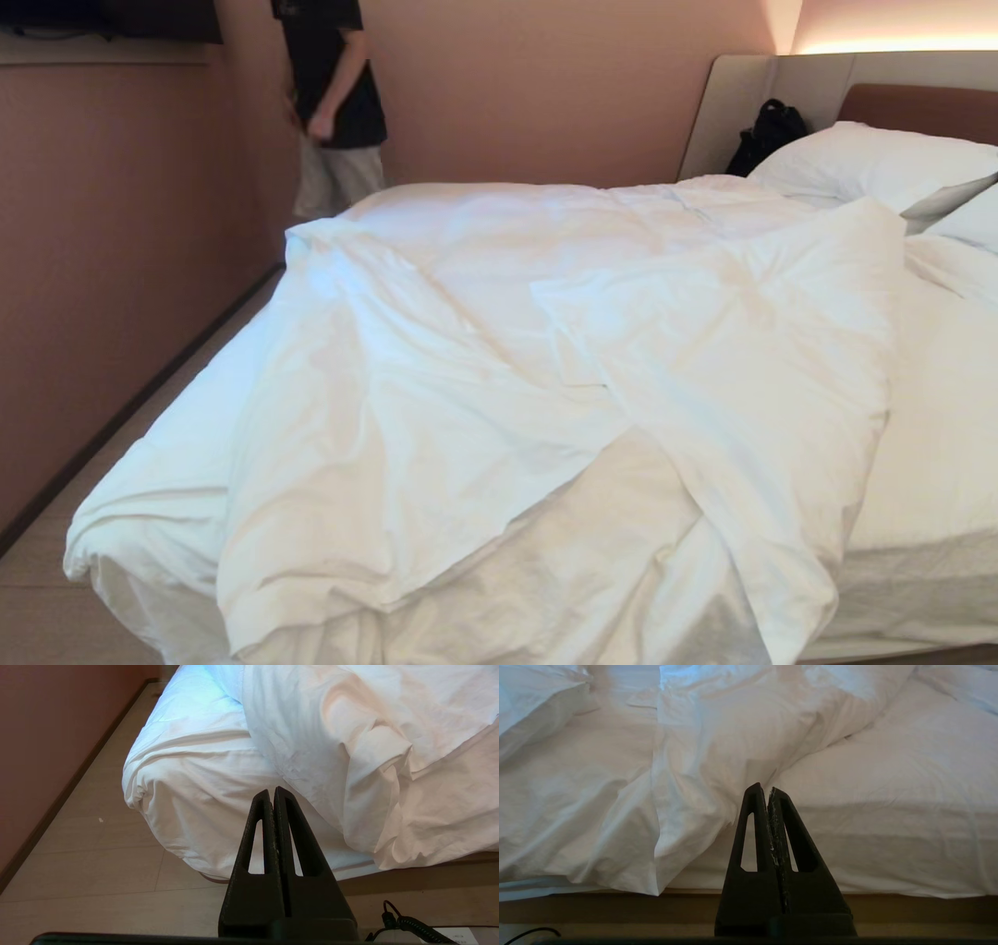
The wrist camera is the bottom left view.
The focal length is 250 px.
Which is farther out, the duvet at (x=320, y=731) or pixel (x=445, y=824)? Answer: pixel (x=445, y=824)
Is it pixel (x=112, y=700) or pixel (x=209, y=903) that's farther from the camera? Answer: pixel (x=112, y=700)
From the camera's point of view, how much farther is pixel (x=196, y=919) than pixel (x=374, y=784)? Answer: about 55.3 centimeters
